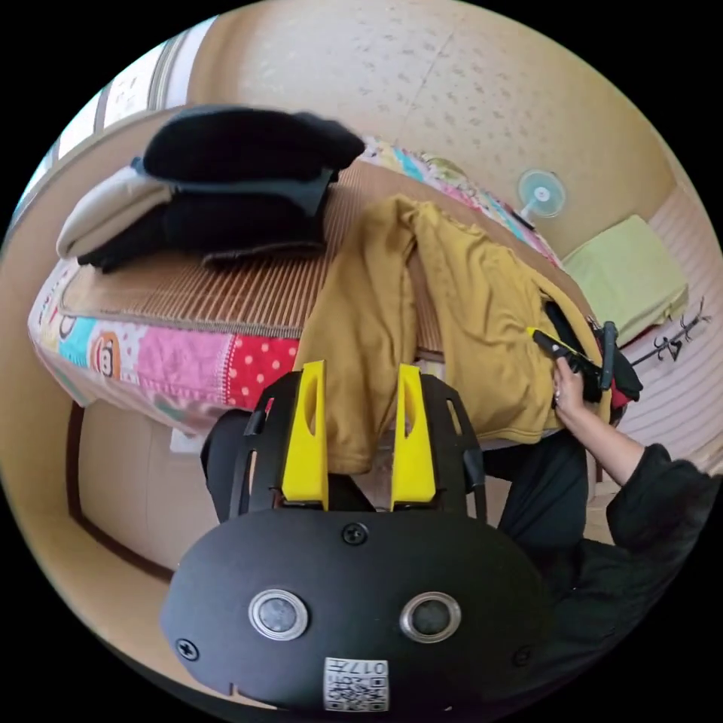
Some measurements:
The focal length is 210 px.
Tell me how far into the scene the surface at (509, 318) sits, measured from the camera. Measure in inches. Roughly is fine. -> 15
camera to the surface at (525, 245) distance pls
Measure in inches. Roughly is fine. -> 29
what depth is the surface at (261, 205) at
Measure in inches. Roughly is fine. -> 7
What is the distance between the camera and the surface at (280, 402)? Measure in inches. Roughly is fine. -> 4
